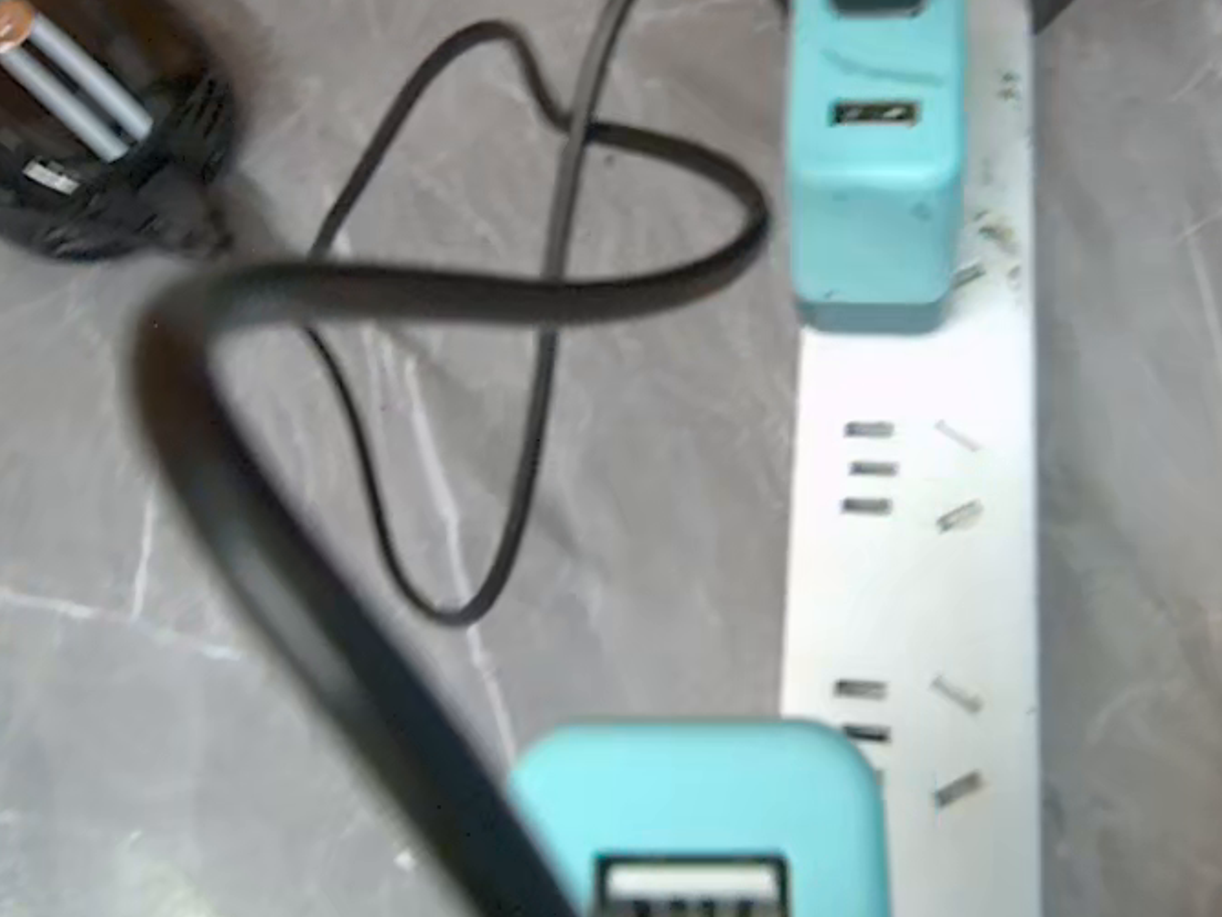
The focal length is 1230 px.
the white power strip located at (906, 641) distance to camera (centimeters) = 19.8
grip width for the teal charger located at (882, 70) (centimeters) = 2.6
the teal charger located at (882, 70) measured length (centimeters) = 4.8
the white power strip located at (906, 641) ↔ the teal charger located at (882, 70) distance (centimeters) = 8.3
